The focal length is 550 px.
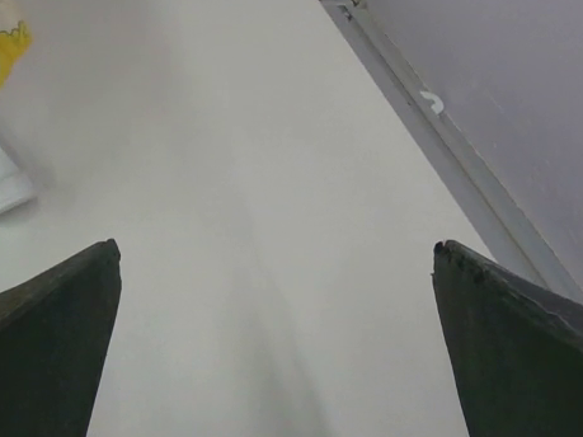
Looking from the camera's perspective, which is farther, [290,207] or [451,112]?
[451,112]

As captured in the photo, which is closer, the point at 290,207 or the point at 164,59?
the point at 290,207

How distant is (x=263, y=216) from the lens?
340 mm

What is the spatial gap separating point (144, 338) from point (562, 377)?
227mm

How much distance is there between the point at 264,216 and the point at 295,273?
4.5 centimetres

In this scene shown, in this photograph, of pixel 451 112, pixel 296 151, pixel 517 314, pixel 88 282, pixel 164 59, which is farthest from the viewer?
pixel 451 112

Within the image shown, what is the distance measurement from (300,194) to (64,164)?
152 mm

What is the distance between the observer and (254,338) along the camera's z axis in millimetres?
285

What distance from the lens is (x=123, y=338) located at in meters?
0.275

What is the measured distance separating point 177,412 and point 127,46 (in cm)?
30.6

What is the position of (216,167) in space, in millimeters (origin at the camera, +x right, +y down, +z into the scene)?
(-50, -35, 364)

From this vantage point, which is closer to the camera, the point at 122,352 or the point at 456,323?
the point at 456,323

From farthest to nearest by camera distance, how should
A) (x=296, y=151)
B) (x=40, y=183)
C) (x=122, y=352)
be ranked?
(x=296, y=151) > (x=40, y=183) > (x=122, y=352)

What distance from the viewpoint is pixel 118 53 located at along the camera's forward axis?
1.415 feet

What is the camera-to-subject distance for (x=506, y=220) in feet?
1.288

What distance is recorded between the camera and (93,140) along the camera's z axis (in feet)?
1.191

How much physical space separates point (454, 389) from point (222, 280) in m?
0.133

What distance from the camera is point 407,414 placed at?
271 mm

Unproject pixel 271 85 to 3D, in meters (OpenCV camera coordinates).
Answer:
(-0.016, -0.105, 0.430)

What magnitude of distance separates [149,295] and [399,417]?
5.55 inches

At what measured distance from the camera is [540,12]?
0.380 m

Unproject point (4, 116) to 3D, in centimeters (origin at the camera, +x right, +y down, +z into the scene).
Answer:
(-19.7, -7.0, 36.7)

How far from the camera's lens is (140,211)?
33.0 cm
